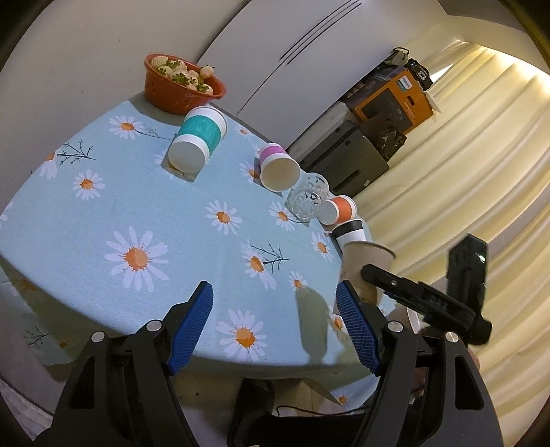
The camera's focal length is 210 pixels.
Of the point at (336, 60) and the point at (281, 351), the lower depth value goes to the point at (281, 351).
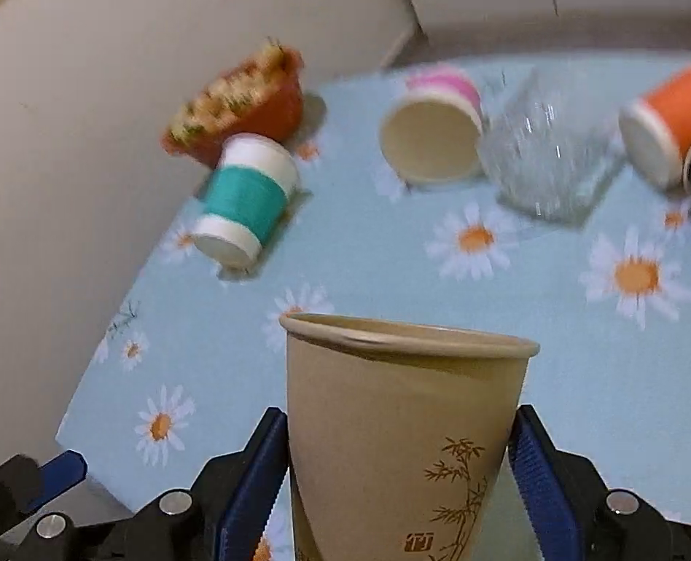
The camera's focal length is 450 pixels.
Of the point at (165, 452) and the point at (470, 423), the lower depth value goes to the point at (470, 423).
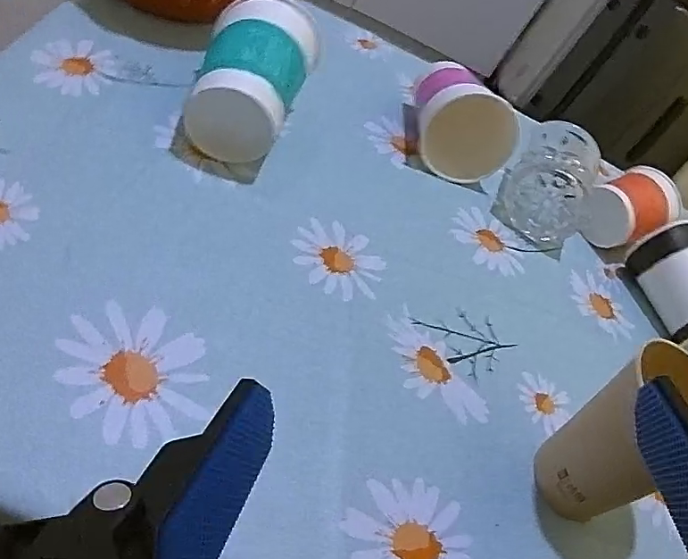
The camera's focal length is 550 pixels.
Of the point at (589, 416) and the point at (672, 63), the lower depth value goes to the point at (589, 416).
